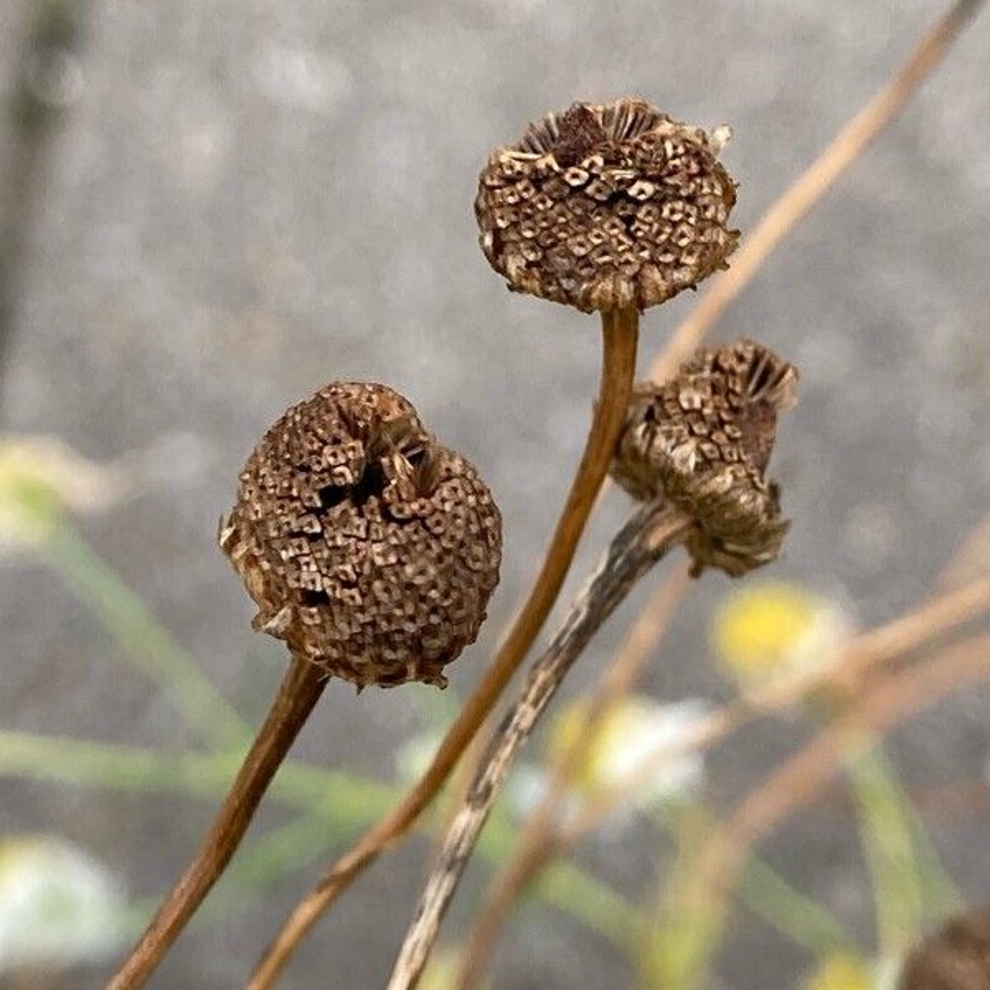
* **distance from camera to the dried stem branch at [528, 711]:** 2.5 inches
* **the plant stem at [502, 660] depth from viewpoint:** 2.5 inches
